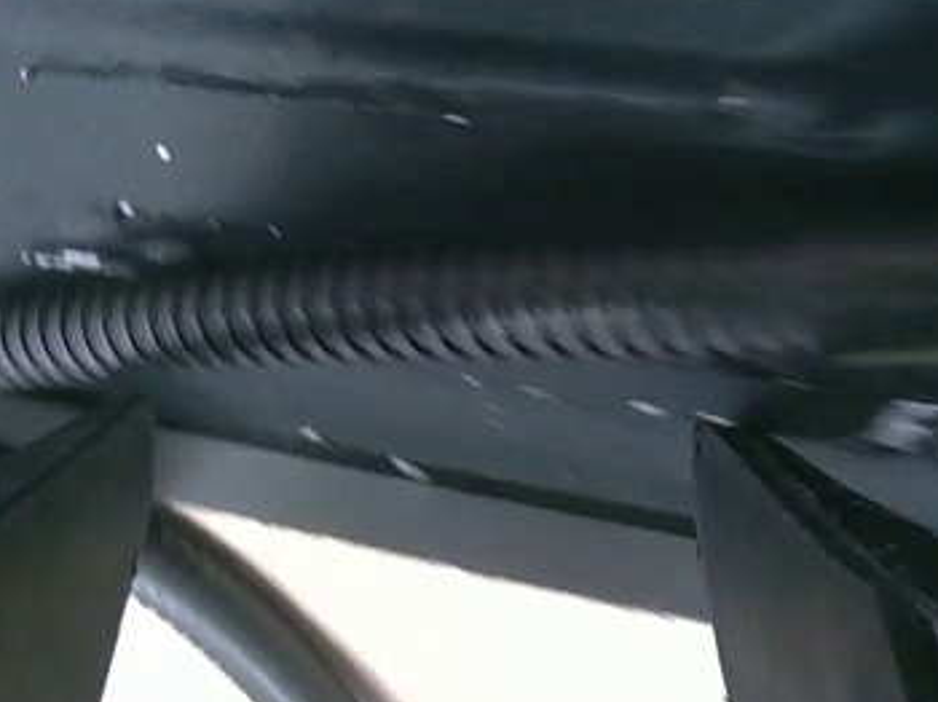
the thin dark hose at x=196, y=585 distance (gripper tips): 60 millimeters
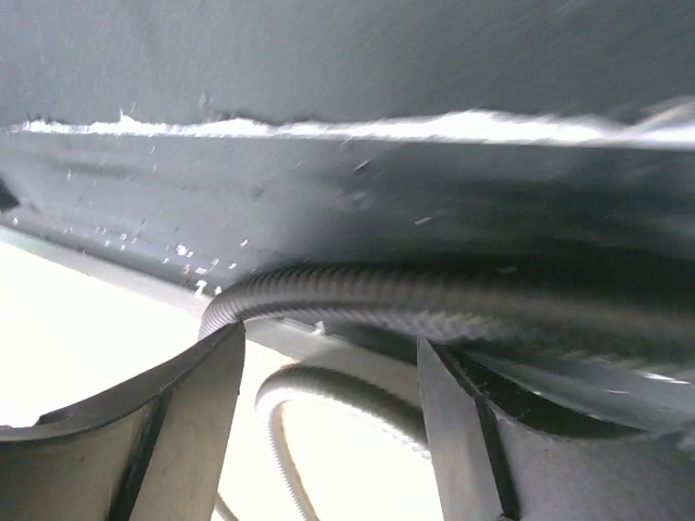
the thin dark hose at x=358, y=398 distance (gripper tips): 25 millimeters
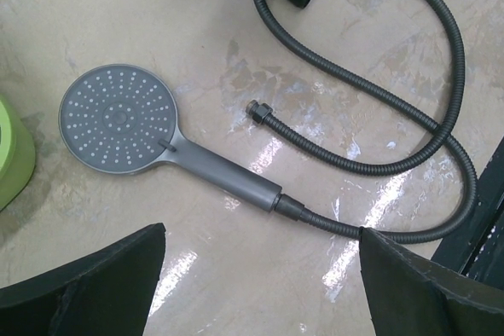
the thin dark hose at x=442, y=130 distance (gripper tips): 307 millimeters
